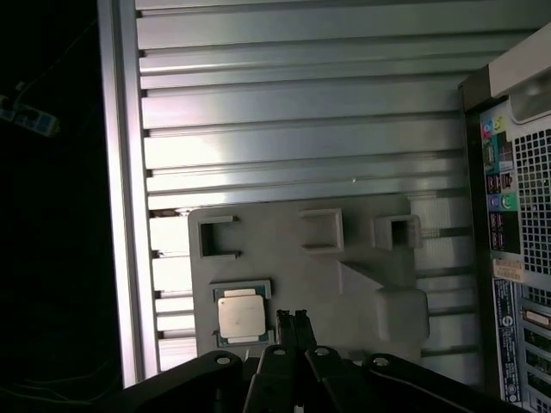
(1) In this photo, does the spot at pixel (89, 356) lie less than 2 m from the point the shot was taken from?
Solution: yep
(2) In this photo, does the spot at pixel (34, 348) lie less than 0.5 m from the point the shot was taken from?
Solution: nope
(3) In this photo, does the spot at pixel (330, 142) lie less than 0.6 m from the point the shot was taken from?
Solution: yep
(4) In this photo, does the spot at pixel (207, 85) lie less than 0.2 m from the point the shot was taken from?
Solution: nope
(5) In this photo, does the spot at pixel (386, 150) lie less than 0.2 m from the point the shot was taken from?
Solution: nope
